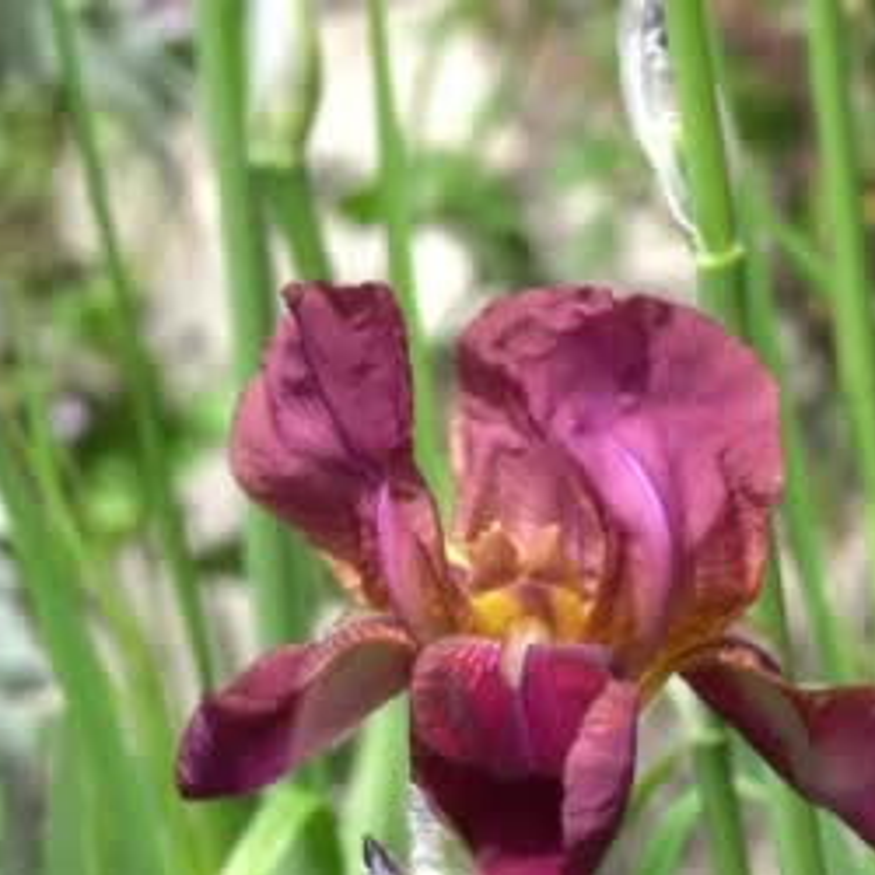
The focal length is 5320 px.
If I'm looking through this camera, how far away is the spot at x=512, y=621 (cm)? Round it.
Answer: 71 centimeters
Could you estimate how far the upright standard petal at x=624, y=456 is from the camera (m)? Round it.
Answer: 0.70 meters
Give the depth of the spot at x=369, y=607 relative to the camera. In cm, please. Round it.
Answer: 72 centimeters
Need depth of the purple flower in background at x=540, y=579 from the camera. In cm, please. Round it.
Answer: 71 centimeters
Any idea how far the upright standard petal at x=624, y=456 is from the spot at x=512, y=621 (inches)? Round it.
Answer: 1 inch
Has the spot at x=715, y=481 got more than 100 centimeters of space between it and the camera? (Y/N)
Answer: N
